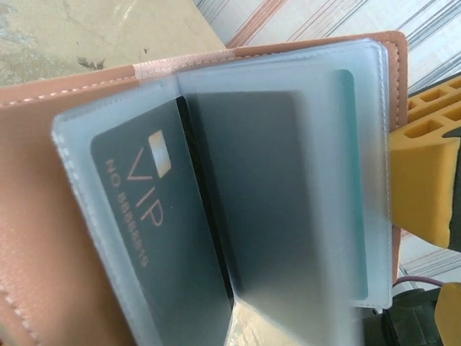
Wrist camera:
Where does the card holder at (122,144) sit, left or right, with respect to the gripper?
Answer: left
